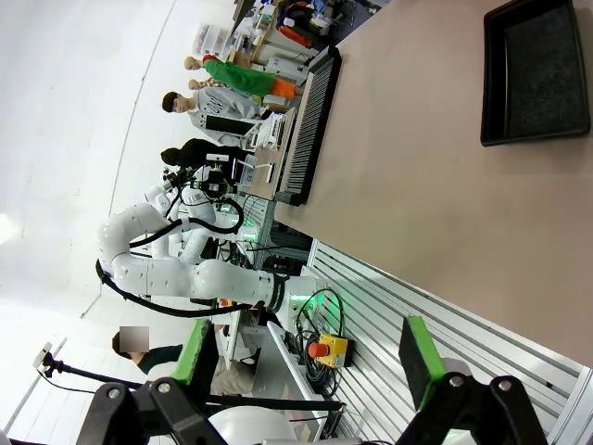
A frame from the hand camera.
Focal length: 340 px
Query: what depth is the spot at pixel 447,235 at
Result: 0.390 metres
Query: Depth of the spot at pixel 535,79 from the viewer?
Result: 0.268 metres
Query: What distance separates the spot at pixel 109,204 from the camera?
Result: 4.744 metres
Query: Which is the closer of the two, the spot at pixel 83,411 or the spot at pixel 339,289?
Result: the spot at pixel 339,289
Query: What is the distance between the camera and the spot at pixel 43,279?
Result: 4.450 metres
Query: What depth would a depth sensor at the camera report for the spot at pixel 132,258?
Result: 0.915 metres
